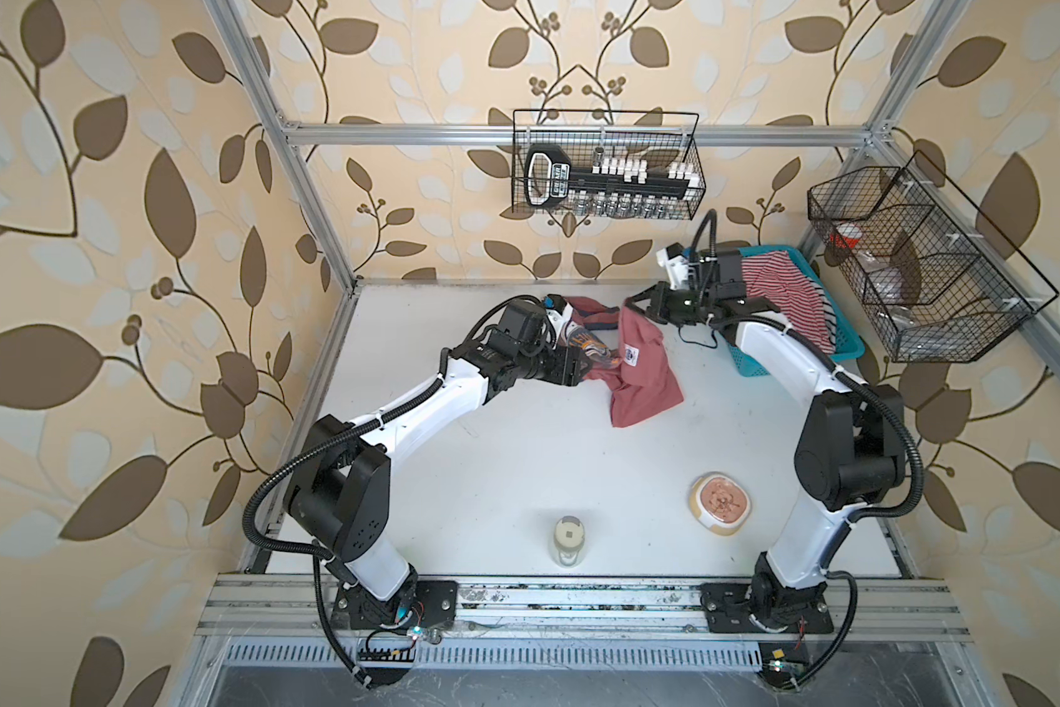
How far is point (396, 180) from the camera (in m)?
1.036
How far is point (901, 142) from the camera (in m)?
0.883
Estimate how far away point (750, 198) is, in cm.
106.4
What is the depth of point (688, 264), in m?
0.830
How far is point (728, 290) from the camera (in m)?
0.727
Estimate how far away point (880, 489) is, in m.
0.514
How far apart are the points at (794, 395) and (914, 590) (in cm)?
54.0
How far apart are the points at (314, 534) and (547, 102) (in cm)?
82.1
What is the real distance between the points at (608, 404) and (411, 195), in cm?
65.4
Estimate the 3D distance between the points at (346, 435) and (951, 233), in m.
0.929
